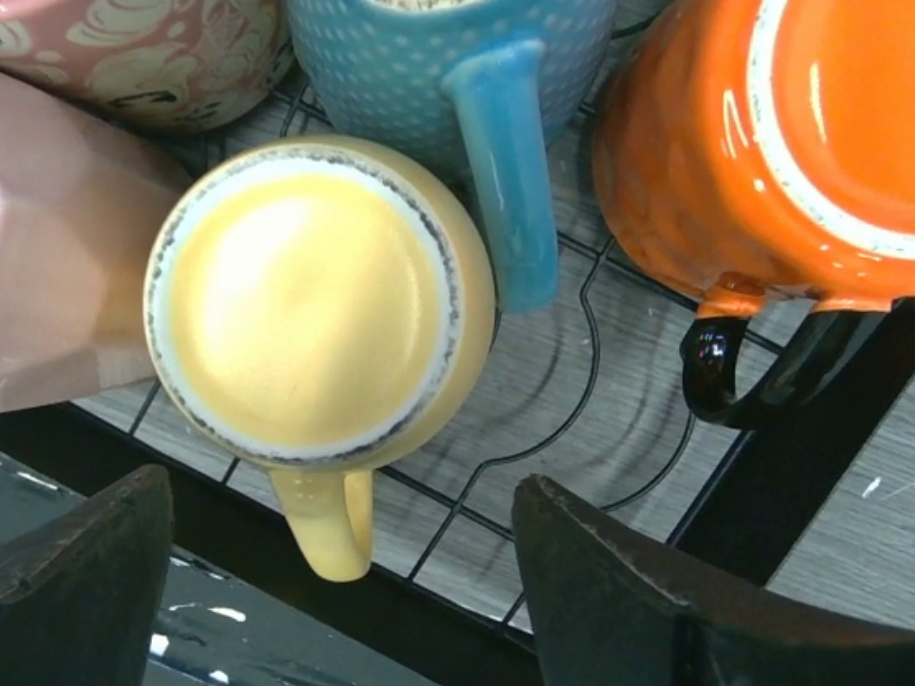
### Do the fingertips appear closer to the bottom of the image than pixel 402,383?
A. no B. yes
B

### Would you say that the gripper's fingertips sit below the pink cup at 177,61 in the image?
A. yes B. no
A

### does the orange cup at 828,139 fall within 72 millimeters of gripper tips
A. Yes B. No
B

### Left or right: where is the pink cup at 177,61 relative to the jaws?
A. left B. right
A

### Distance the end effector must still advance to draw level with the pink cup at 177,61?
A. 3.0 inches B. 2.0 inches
A

